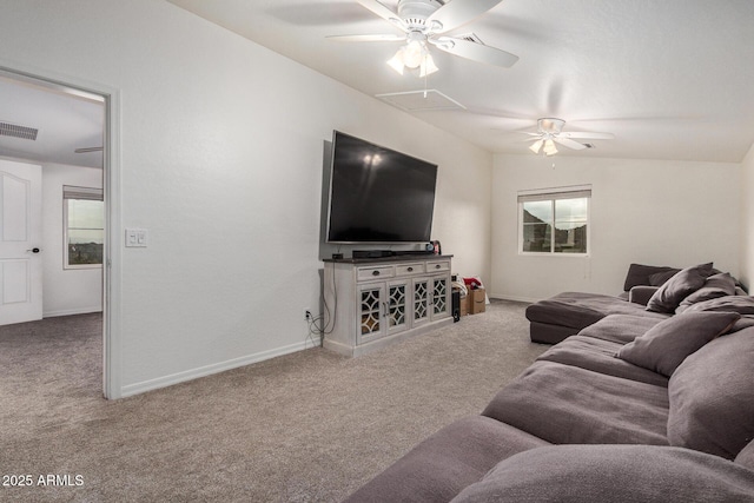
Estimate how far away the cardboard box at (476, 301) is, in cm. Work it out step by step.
Edge pixels: (477, 288), (476, 314)
Physical span ~ 35.2 cm
Span in pixels = sqrt((477 - 476)**2 + (314 - 288)**2) = 26 px
Focal length ~ 400 px
Depth = focal length * physical span / span in pixels = 400 * 35.2 / 26 = 541.5 cm
